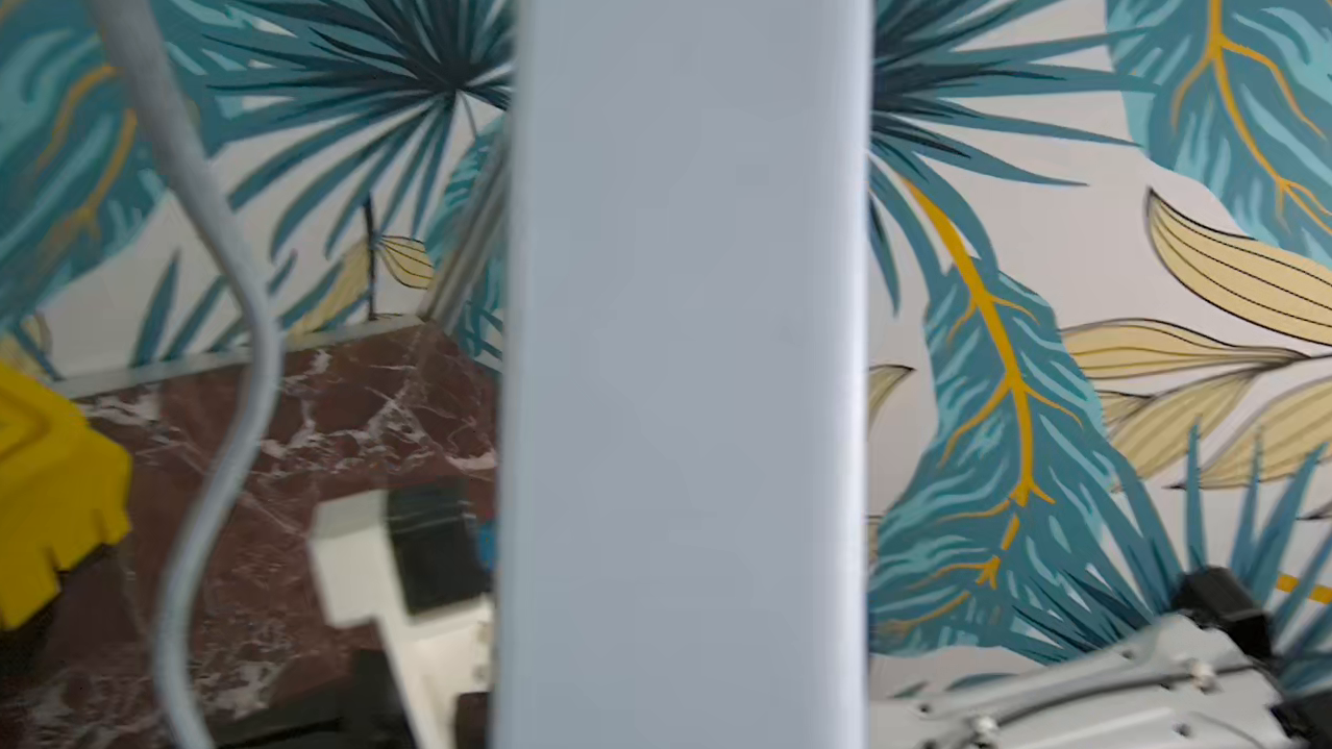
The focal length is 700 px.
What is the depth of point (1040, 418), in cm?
68.1
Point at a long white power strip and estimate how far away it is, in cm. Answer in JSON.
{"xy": [687, 348], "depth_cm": 5.1}
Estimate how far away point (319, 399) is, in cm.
68.8
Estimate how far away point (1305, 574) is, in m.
0.630
